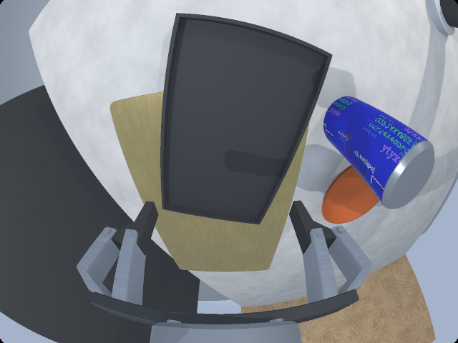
> Could you estimate how far the can at pixel (380,150) is from the camera? (in centimetres) Round it. Spell it out.
ten centimetres
> Distance of the tray at pixel (233,115) relative to the bowl at pixel (348,198)? (in centimetres) Round it. Spell it out.
twenty-four centimetres
> is the tray at pixel (233,115) closer than 8 centimetres to the camera
no
> Checking: how far is pixel (88,203) from my camera right now? (in centimetres) Round it. Spell it out.
forty-three centimetres
> farther from camera: the bowl at pixel (348,198) or pixel (312,7)?
the bowl at pixel (348,198)
> What is the direct line distance between pixel (196,48) and pixel (185,14)? (in centimetres) Round it. Spell it out.
four centimetres
> What's the depth to pixel (155,40)? (in centimetres) Round it. Spell it out.
thirteen centimetres
> So which is further, pixel (43,221) or pixel (185,14)?
pixel (43,221)
